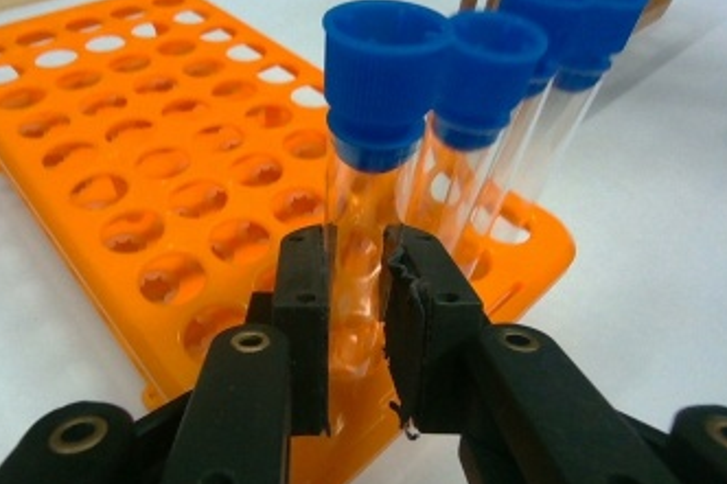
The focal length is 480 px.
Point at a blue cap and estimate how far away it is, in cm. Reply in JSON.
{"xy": [393, 71], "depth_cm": 5.5}
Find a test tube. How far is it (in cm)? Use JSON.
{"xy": [386, 33], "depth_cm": 6.0}
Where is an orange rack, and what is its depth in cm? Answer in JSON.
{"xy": [145, 112], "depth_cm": 17.9}
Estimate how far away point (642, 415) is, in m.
0.160
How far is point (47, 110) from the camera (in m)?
0.177
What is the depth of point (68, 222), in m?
0.141
